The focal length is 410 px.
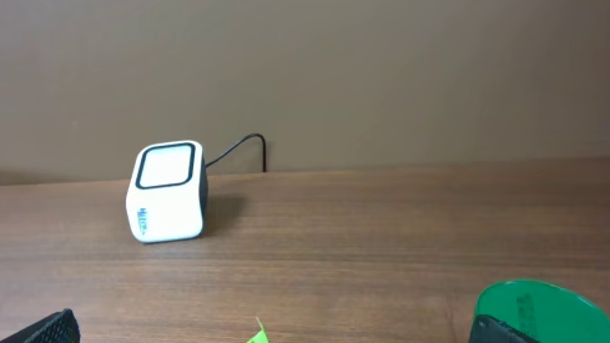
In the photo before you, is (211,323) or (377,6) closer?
(211,323)

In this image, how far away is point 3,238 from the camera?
1.710 feet

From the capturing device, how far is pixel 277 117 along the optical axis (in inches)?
24.11

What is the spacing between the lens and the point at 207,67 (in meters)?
0.59

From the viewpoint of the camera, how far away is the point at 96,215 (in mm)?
560

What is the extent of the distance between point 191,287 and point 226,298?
4.3cm

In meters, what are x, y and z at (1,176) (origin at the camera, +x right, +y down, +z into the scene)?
(-0.562, 0.009, 0.702)

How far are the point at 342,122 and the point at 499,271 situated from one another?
303 mm

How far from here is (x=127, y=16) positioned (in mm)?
561

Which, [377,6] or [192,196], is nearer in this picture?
[192,196]

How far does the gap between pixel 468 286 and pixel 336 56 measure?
342 mm

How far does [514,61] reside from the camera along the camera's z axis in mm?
556

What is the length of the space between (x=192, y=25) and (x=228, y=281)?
1.187 feet

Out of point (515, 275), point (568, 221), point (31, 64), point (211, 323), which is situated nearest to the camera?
point (211, 323)

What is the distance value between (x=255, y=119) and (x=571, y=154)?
459 mm

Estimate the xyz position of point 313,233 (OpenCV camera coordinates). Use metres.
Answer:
(0.009, 0.073, 0.474)

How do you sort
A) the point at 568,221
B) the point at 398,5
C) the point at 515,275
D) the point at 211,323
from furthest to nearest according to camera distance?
the point at 398,5, the point at 568,221, the point at 515,275, the point at 211,323

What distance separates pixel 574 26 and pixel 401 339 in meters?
0.46

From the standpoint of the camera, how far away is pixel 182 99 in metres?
0.61

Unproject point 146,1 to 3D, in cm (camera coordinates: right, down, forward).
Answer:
(-22.0, -23.5, 55.0)

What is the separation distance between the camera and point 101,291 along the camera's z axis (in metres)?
0.40

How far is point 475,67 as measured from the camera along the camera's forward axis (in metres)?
0.56

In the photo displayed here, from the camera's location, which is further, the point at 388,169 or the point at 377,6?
the point at 388,169
